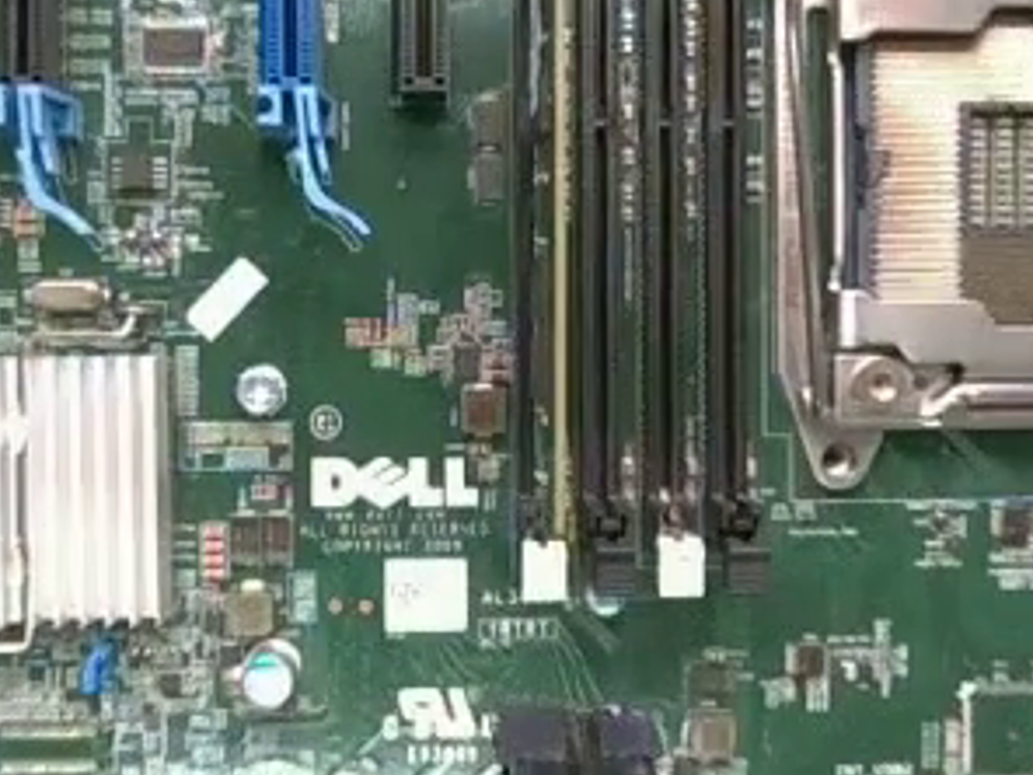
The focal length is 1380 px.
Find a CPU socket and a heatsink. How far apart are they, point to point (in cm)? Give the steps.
CPU socket: pixel (999, 82), depth ≈ 22.2 cm
Heatsink: pixel (15, 466), depth ≈ 21.1 cm
Difference in the image plane ≈ 16.7 cm
Depth difference = 22.2 - 21.1 = 1.1 cm
Total distance = √(difference in the image plane² + depth difference²) = √(16.7² + 1.1²) = 16.7 cm
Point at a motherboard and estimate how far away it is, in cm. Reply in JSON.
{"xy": [588, 169], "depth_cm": 22.0}
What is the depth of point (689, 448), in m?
0.219
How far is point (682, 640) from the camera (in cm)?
22.2
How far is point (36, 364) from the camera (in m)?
0.212
